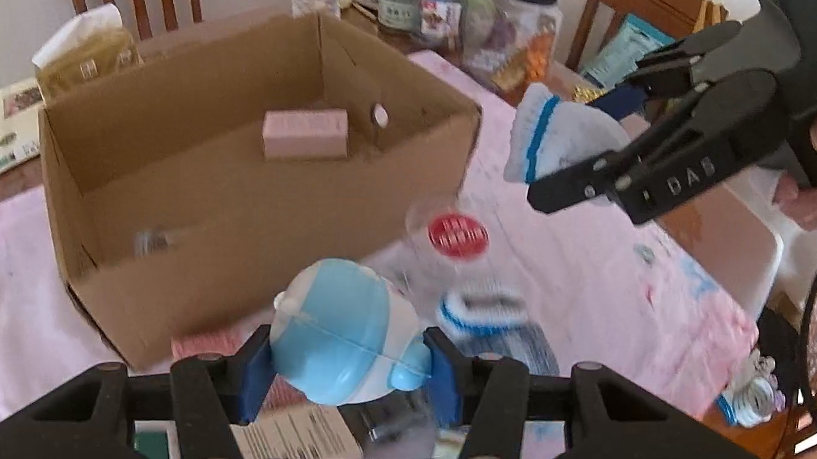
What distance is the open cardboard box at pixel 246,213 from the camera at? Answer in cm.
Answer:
23.5 centimeters
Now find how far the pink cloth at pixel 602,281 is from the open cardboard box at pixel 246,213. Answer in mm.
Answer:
287 millimeters
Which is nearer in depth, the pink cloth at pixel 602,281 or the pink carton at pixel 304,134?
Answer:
The pink cloth
